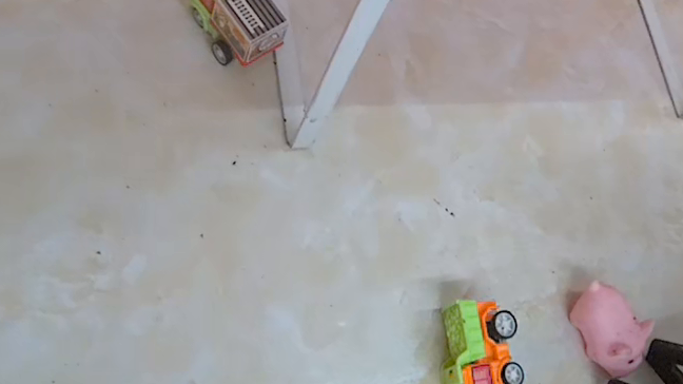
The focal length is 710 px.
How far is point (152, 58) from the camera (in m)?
0.365
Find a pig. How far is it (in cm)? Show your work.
Location: (612, 330)
Edges: (576, 301), (642, 357)
Size in pixels = sqrt((642 - 576)^2 + (357 - 301)^2) = 87 px
Actual size ≈ 4.5 cm
Distance = focal length * actual size / size in pixels = 710 * 4.5 / 87 = 36.7 cm
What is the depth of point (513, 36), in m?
0.468
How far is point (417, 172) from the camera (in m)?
0.398
